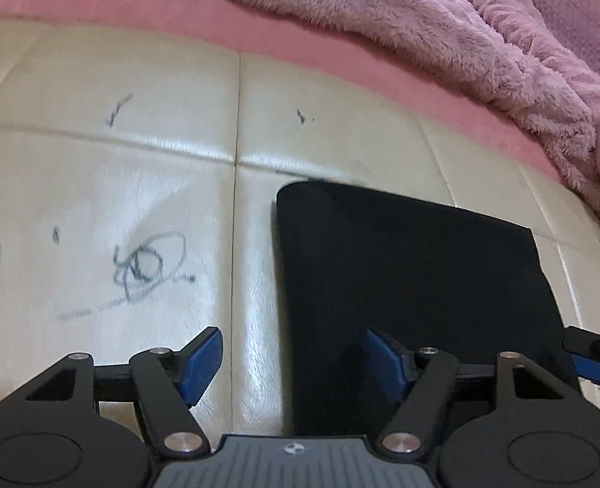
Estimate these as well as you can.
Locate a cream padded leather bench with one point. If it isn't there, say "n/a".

(93, 193)

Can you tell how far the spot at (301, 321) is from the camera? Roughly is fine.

approximately 19 centimeters

